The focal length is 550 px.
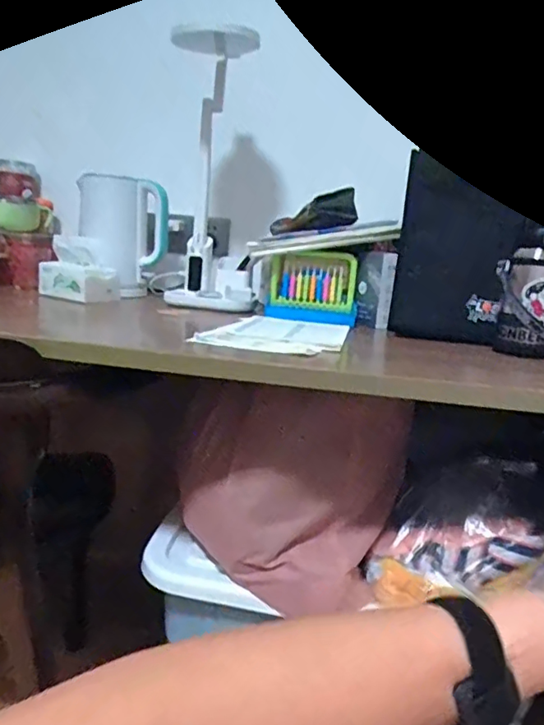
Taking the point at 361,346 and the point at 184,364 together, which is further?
the point at 361,346

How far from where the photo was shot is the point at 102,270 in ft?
3.357

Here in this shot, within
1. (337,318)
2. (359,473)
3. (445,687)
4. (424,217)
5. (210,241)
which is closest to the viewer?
(445,687)

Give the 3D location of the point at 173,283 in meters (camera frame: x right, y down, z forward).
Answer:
(-0.222, -0.179, 1.242)

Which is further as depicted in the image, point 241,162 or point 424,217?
point 241,162

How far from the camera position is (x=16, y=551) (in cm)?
93.6

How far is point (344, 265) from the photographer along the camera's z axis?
3.492 ft

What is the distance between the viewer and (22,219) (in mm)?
1159

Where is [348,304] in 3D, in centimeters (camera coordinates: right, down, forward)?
(14.7, -11.1, 105.6)

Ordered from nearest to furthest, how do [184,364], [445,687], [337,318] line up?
[445,687]
[184,364]
[337,318]

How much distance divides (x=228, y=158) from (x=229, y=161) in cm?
1.1

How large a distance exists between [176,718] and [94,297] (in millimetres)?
902

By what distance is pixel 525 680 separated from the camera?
283 mm

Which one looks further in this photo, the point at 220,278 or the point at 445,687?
the point at 220,278

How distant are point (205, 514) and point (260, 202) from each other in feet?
2.862

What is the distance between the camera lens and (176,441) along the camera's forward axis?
1032mm

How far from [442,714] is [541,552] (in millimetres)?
569

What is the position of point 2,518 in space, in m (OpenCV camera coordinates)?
(-0.432, 0.249, 0.881)

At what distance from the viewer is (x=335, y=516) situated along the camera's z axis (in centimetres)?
80.1

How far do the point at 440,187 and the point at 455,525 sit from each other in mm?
552

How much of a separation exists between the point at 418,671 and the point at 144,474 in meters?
0.854

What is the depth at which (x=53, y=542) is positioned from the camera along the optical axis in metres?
0.985

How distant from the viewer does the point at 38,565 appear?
979 mm
